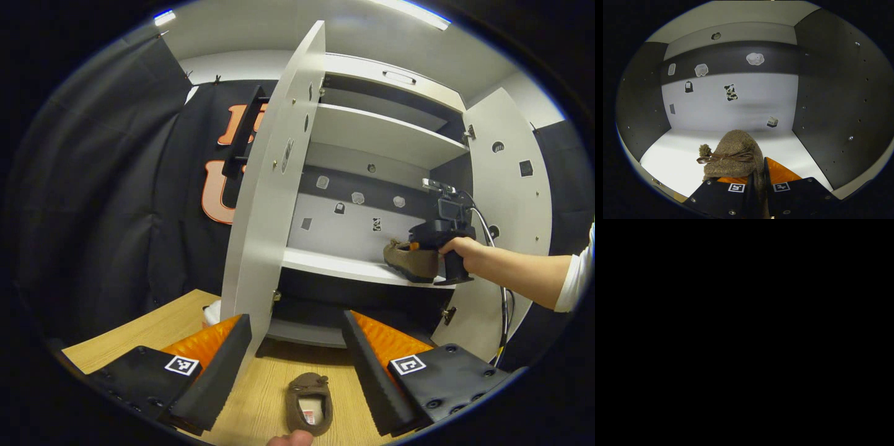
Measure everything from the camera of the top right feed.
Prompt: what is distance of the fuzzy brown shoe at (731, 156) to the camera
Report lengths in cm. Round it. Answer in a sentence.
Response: Judging by eye, the fuzzy brown shoe at (731, 156) is 11 centimetres from the camera.

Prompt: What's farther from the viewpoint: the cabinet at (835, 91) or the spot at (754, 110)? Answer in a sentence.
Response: Between the cabinet at (835, 91) and the spot at (754, 110), the more distant from the lens is the spot at (754, 110).

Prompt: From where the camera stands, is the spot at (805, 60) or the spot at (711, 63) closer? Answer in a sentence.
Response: Of the spot at (711, 63) and the spot at (805, 60), the one nearer the lens is the spot at (805, 60).

